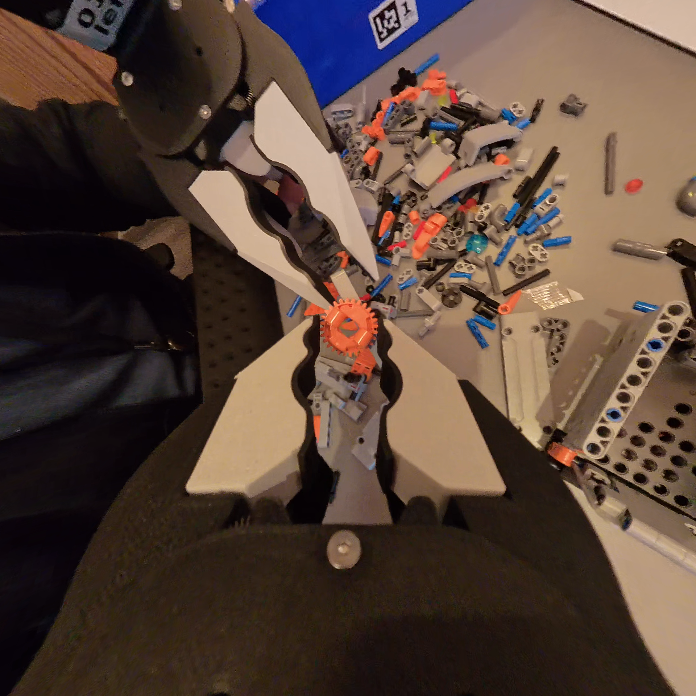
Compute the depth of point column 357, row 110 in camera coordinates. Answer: approximately 30.0 cm
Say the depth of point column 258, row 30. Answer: approximately 13.1 cm
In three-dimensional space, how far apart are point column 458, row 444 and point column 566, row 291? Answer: approximately 18.1 cm
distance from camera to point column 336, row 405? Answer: approximately 24.3 cm
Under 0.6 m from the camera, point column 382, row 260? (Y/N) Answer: Y
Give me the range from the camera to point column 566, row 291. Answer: approximately 19.5 cm
